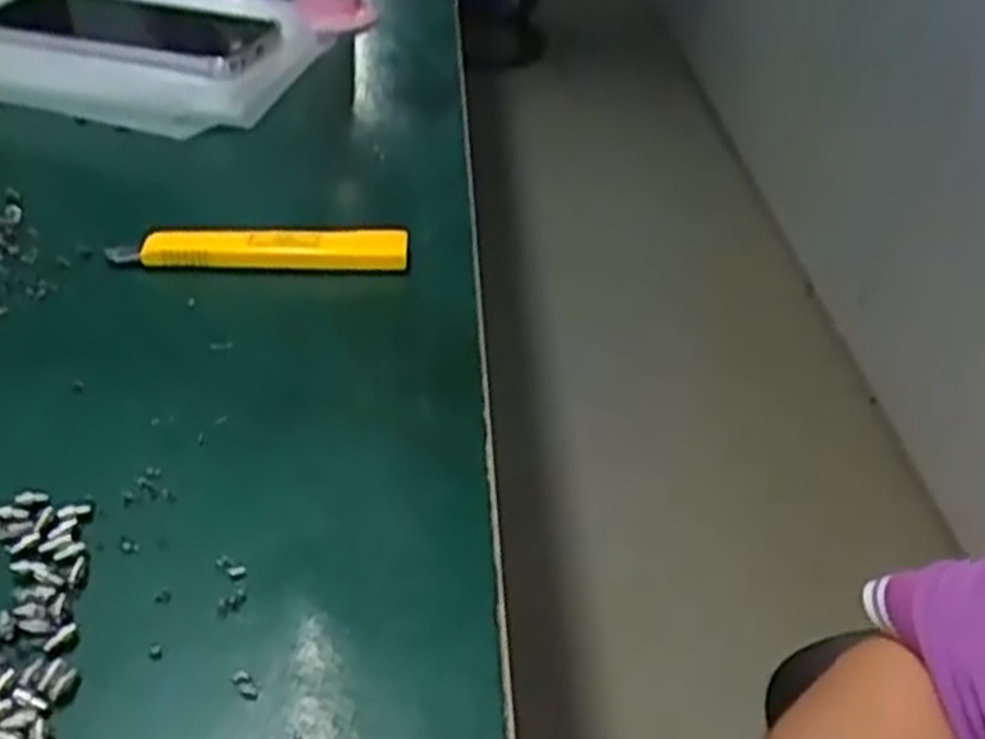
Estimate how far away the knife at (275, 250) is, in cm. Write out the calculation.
Edge pixels: (104, 250), (408, 250)
True size parallel to the image plane ≈ 13.5 cm
Size in the image = 408 − 104 = 304 px
Focal length ≈ 1010 px
Depth = focal length × true size ÷ size in the image = 1010 × 13.5 ÷ 304 = 44.9 cm
